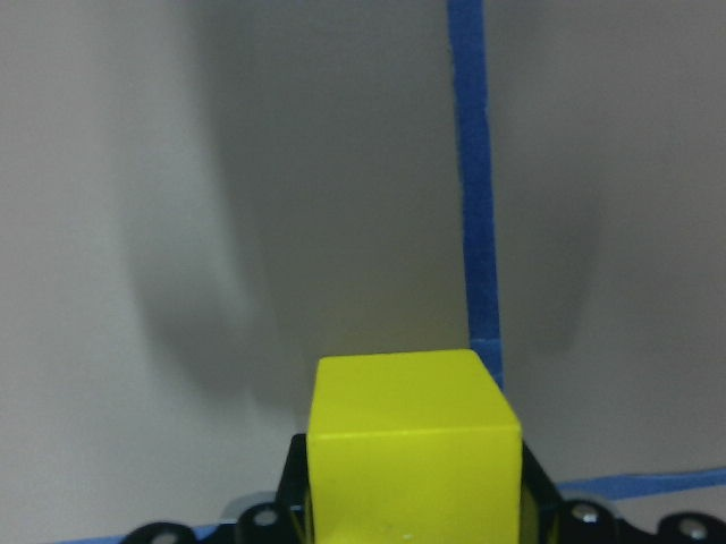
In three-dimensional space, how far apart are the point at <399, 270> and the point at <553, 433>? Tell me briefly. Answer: Somewhere around 7.8 cm.
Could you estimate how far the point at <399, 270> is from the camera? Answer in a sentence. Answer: It's roughly 16.3 cm from the lens.
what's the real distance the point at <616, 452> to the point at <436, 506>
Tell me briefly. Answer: About 8.9 cm, straight-line.
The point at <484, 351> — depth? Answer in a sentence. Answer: I'd estimate 17.0 cm.
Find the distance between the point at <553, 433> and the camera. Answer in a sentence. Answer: The depth is 17.8 cm.
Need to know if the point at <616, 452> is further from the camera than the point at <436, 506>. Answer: yes
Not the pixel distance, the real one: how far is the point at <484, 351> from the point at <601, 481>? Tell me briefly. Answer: Roughly 6.5 cm.
